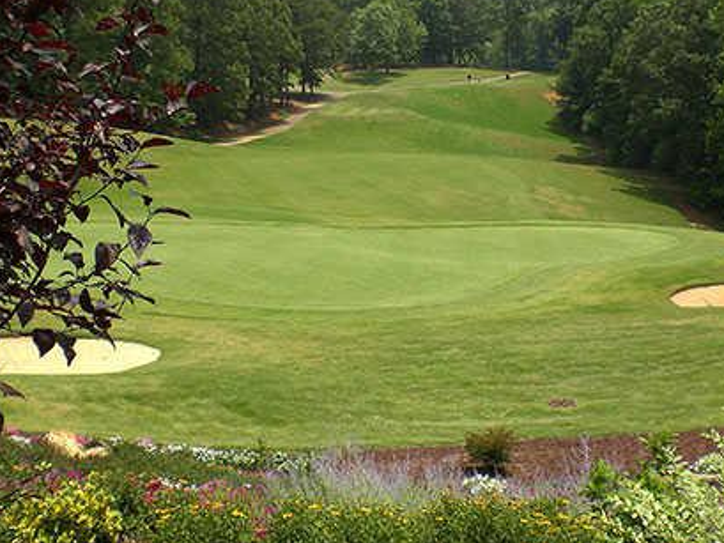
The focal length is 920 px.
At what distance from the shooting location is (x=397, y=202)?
44.4 metres

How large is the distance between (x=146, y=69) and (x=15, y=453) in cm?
597

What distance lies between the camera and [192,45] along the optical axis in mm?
70133

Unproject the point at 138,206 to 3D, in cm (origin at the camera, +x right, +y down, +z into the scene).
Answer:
(-783, -230, 3287)

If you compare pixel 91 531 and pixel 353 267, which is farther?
pixel 353 267

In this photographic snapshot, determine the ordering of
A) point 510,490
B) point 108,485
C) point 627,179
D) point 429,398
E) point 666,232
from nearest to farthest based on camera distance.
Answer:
point 108,485 < point 510,490 < point 429,398 < point 666,232 < point 627,179

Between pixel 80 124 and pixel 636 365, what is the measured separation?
1260cm

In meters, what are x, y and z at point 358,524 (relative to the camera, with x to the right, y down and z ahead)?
(-0.02, 1.71, 6.22)

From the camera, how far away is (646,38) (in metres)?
59.6

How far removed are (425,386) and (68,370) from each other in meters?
6.05

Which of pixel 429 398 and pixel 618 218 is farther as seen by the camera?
pixel 618 218

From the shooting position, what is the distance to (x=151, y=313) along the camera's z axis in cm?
1749

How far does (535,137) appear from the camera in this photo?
75144mm

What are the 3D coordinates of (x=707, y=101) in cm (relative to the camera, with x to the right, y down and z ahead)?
(2220, -1094, 5788)

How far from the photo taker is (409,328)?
16.6 m

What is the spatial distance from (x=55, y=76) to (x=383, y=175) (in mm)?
45826

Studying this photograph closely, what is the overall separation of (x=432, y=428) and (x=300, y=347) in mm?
4068

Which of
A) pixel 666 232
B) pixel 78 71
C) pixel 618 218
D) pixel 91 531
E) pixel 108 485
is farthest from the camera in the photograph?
pixel 618 218

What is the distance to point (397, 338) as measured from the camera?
15.9 m

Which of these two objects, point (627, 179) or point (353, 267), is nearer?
point (353, 267)

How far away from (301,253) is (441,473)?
46.3 ft

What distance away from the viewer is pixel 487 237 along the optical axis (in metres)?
27.1

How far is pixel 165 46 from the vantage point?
5863 centimetres
